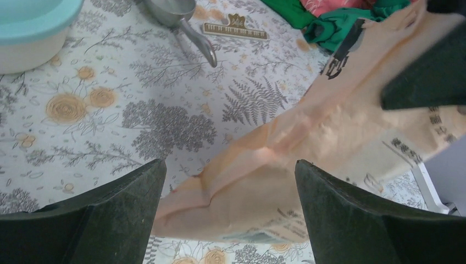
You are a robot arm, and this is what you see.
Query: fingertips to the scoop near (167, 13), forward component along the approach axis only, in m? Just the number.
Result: 0.296
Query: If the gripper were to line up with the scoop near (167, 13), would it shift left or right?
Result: left
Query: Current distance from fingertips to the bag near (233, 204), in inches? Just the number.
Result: 1.3
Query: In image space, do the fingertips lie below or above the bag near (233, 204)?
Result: above
